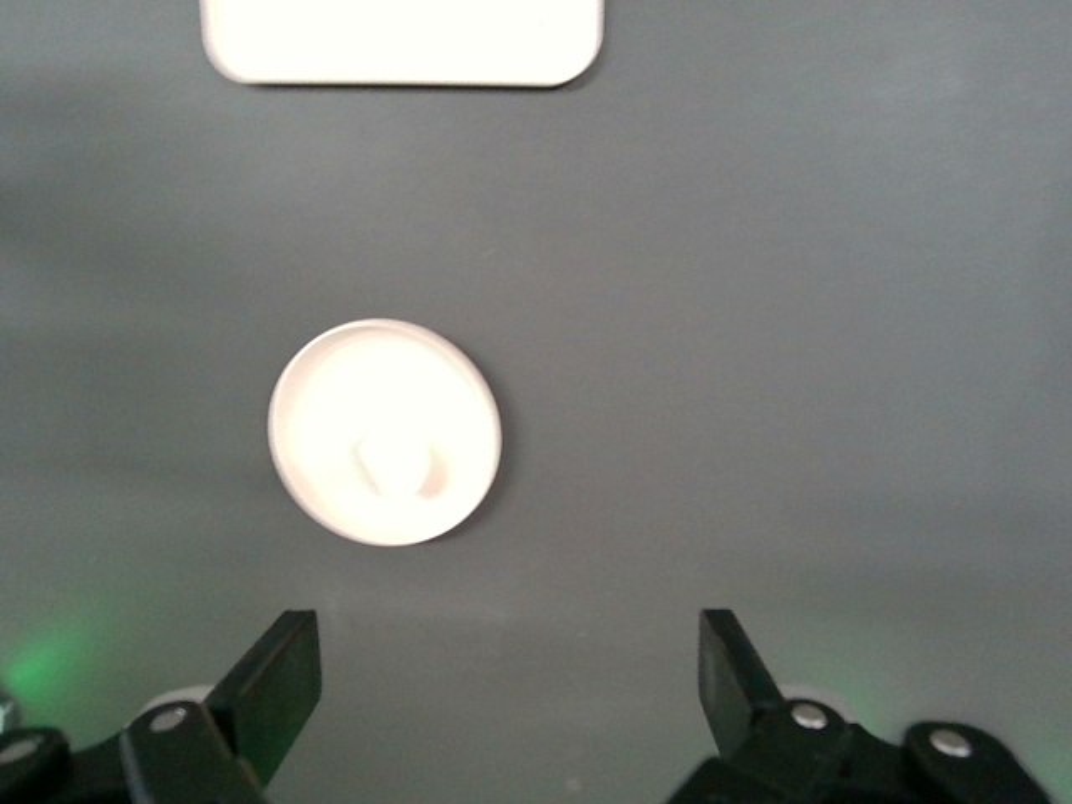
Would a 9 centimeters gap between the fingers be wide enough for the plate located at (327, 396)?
No.
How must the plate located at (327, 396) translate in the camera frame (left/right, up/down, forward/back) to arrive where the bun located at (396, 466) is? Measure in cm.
6.0 centimeters right; 6.2 centimeters down; 0.0 centimeters back.
